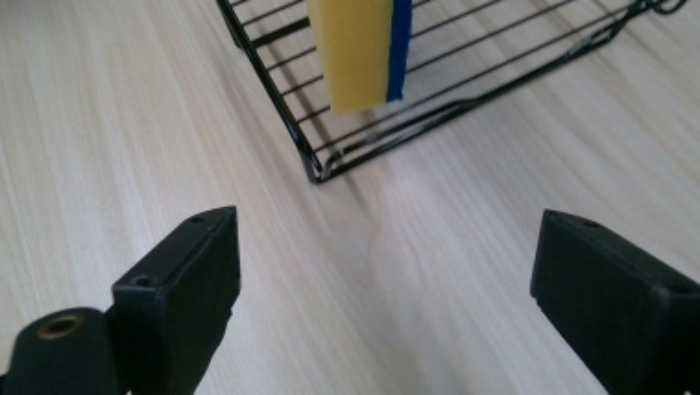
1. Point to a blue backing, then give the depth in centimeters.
(401, 34), 14.7 cm
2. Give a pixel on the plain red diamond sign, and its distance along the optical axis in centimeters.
I don't see a plain red diamond sign.
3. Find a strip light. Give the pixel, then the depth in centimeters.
I can't find the strip light in this picture.
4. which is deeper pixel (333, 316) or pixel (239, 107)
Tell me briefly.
Looking at pixel (333, 316) and pixel (239, 107), the one further back is pixel (239, 107).
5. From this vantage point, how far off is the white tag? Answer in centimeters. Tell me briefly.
I can't answer that: there isn't a white tag in the photo.
